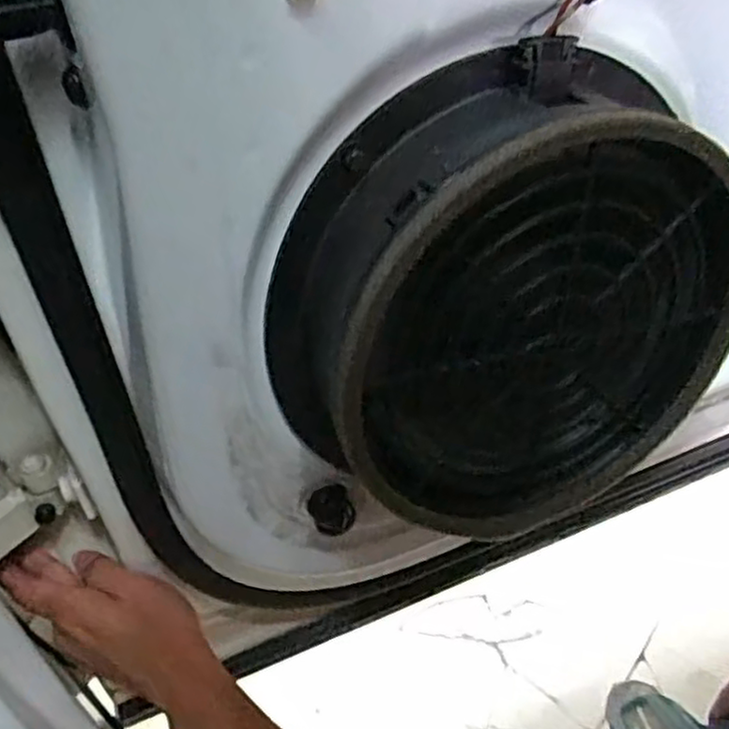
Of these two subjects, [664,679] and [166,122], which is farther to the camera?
[664,679]

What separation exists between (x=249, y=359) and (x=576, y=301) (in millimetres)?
142

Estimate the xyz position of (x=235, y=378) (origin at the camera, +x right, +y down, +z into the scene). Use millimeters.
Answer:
(-56, 6, 313)

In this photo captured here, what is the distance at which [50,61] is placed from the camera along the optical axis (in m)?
0.254

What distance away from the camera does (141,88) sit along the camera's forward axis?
0.749 feet

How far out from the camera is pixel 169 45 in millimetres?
223

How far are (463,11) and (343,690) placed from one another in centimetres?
77.0

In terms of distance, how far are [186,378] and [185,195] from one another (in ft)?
0.272

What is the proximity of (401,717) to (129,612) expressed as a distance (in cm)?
50.6

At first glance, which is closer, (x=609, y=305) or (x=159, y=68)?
(x=159, y=68)

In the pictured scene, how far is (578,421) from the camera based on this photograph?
13.66 inches

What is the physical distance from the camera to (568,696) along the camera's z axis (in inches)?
32.24

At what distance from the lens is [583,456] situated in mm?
361

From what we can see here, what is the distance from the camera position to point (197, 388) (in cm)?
30.9

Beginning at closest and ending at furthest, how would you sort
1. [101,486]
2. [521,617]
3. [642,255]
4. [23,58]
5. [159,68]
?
1. [159,68]
2. [23,58]
3. [642,255]
4. [101,486]
5. [521,617]

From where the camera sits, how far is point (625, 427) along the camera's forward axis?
36.2 cm

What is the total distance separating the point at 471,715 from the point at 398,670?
0.096 meters

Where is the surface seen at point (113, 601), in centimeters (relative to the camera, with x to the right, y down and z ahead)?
(-14.5, 13.6, 41.9)

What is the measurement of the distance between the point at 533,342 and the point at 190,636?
0.869 ft

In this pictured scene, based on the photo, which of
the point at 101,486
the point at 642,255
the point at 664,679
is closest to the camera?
the point at 642,255

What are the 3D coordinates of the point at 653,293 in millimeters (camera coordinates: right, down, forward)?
(129, -32, 321)

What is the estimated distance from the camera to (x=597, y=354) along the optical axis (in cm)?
32.8

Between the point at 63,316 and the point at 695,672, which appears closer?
the point at 63,316
